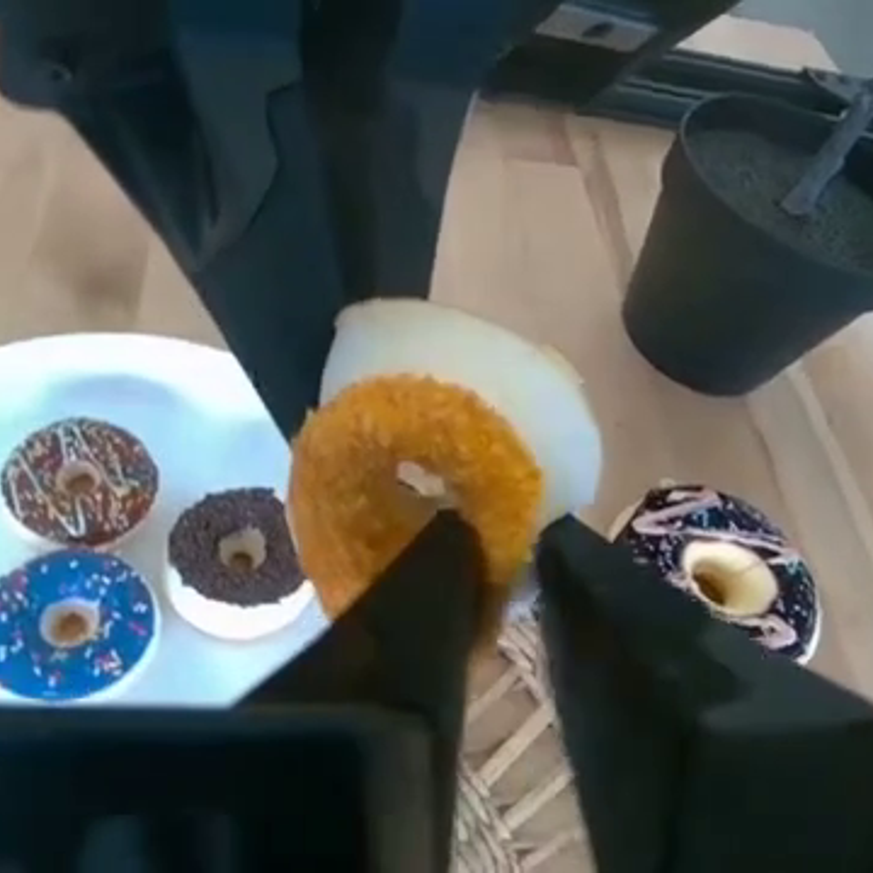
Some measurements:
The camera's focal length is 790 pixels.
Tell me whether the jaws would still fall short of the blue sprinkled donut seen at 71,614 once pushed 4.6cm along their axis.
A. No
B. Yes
B
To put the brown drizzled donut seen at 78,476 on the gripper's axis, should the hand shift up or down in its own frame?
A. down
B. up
A
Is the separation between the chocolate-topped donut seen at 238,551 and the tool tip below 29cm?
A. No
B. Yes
B
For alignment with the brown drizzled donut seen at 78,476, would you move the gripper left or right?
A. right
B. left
B
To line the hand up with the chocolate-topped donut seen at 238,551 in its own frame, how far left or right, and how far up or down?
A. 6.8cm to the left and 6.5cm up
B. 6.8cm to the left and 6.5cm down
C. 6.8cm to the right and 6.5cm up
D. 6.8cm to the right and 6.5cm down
B
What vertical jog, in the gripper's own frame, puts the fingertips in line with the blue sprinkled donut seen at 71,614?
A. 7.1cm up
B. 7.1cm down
B
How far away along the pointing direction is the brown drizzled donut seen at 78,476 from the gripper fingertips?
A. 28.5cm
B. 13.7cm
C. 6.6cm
B
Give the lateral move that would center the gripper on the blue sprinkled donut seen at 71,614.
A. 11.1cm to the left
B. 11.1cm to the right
A
